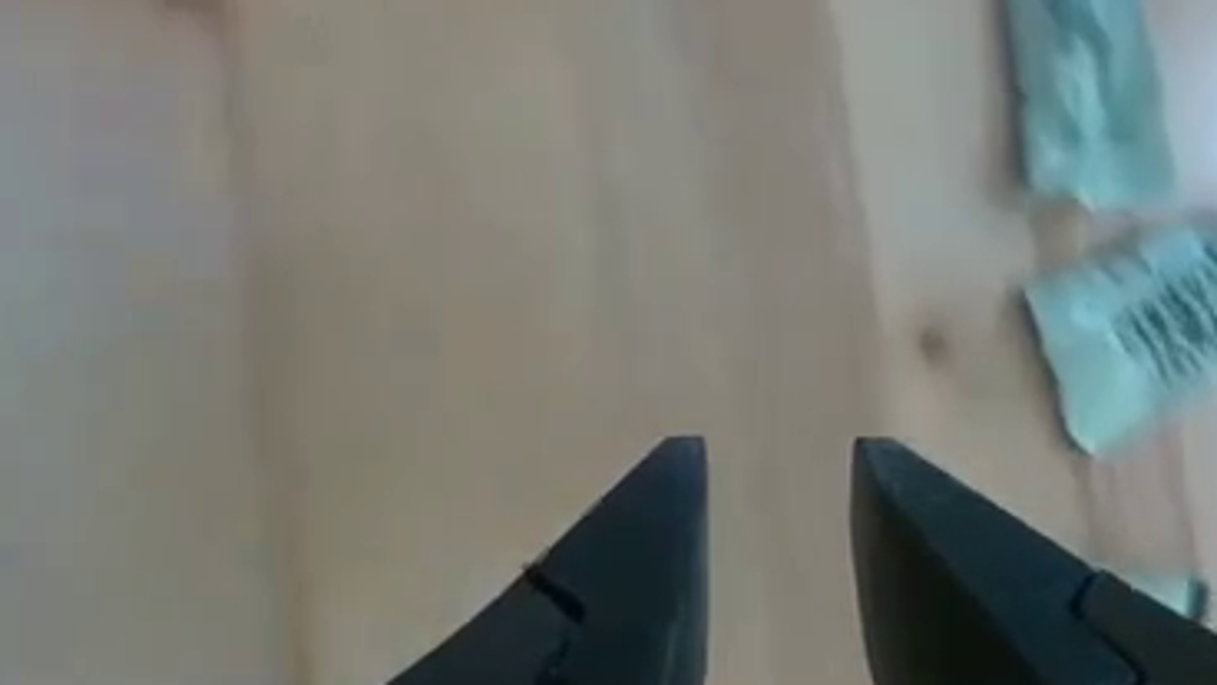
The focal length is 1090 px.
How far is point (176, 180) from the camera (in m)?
0.136
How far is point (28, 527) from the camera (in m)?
0.129
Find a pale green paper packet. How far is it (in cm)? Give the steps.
Position in the image: (1159, 316)
Opposite edges: (1137, 243), (1200, 392)
Size in the image = sqrt((1200 - 1137)^2 + (392 - 243)^2) = 162 px
Actual size: about 2.9 cm
Distance from the camera = focal length * actual size / size in the image = 1090 * 2.9 / 162 = 19.5 cm
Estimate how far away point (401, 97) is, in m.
0.147
